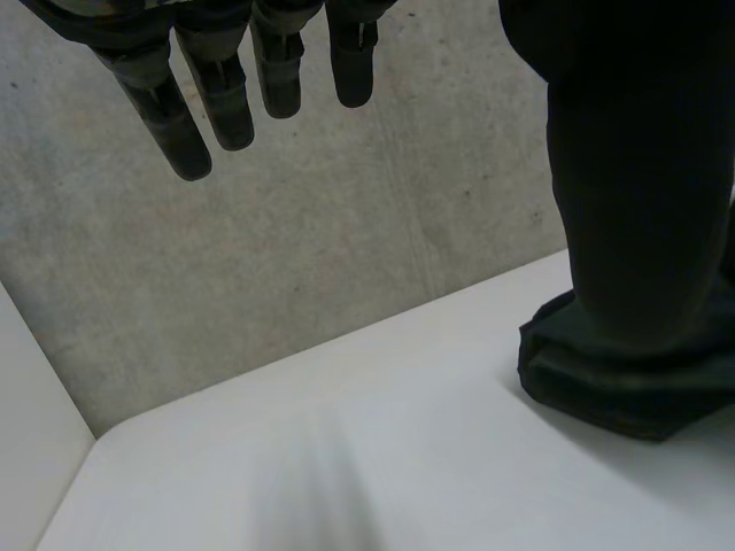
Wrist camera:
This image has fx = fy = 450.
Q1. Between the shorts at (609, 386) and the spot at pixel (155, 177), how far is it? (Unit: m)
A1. 0.59 m.

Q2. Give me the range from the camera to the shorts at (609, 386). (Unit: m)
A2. 0.39 m.

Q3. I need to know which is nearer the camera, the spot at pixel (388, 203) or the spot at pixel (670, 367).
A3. The spot at pixel (670, 367).

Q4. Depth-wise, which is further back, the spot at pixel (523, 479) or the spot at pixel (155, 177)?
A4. The spot at pixel (155, 177).

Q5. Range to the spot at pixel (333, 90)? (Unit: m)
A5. 0.64 m.

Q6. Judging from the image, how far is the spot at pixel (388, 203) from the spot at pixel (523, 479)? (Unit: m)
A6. 0.45 m.

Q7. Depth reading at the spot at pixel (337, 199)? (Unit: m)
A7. 0.68 m.

